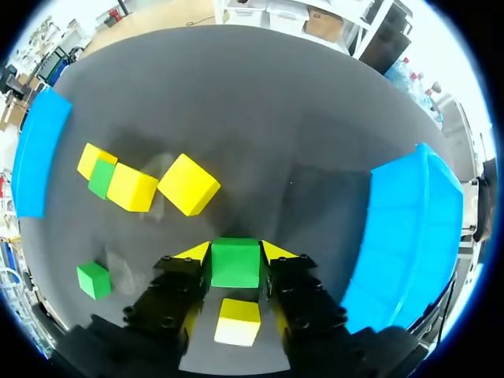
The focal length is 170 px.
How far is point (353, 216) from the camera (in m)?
0.120
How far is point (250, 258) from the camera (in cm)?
10.3
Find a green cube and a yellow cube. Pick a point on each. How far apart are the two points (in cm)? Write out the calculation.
Green cube: pixel (235, 256), depth ≈ 10.3 cm
Yellow cube: pixel (186, 184), depth ≈ 9.8 cm
Difference across the image ≈ 5.6 cm
Depth difference = 10.3 − 9.8 = 0.5 cm
Straight-line distance = √(difference across the image² + depth difference²) = √(5.6² + 0.5²) = 5.6 cm
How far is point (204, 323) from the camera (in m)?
0.110
